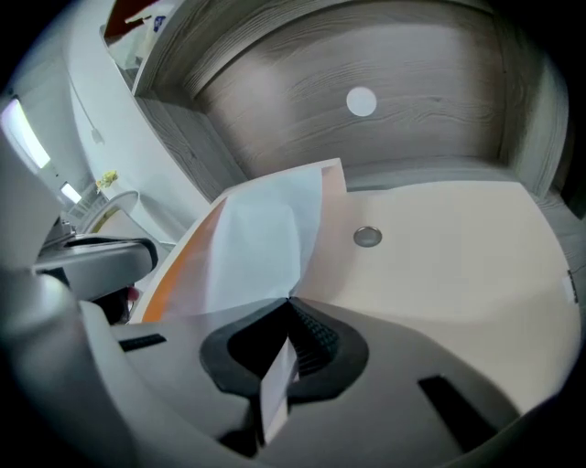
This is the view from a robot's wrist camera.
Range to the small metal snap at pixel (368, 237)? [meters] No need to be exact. It's 0.13 meters away.
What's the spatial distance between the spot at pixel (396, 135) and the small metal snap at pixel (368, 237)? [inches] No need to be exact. Just about 8 inches.
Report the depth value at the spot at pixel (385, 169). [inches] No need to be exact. Estimated at 8 inches.
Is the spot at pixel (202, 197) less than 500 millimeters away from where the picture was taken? Yes.
